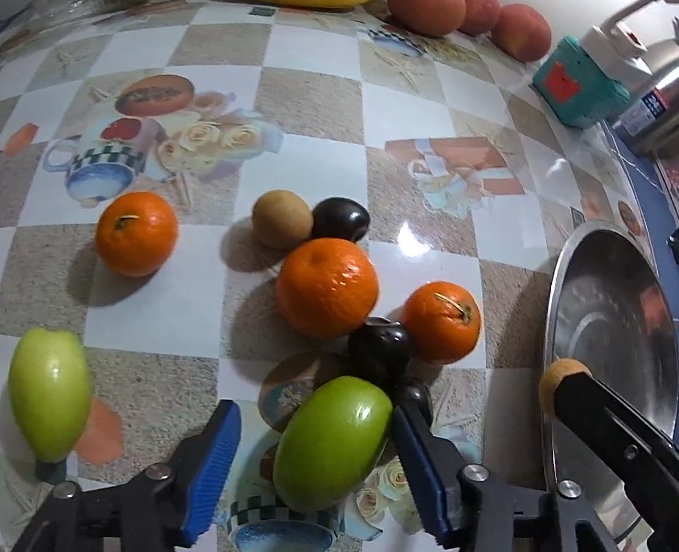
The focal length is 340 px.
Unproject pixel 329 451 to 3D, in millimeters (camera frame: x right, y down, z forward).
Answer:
(-2, 54, 95)

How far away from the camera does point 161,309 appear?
0.431 feet

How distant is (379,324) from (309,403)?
0.138ft

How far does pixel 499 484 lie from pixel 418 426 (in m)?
0.034

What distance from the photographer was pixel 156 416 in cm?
11.6

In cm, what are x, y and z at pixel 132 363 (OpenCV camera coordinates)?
(-8.9, 3.6, 12.1)

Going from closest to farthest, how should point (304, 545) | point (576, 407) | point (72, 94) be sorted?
1. point (576, 407)
2. point (304, 545)
3. point (72, 94)

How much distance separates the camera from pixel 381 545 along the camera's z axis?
0.390ft

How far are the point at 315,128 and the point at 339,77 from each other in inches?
2.15

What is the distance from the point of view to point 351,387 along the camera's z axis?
0.110 metres

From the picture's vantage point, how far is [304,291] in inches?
4.67

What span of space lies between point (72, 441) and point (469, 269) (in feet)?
0.680

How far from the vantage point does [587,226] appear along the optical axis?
17.6 centimetres

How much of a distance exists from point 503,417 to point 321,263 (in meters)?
0.129

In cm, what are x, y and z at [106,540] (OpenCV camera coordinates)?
(-10.4, 11.6, 8.7)

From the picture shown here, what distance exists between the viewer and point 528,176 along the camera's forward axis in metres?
0.218

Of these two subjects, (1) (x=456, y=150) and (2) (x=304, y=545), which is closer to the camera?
(2) (x=304, y=545)

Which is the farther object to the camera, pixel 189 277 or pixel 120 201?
pixel 189 277

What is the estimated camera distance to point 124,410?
0.113m

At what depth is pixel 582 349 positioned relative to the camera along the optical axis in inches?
7.32

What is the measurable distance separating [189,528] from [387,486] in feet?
0.339

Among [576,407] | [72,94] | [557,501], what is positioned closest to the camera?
[557,501]

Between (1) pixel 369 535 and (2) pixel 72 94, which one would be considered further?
(2) pixel 72 94
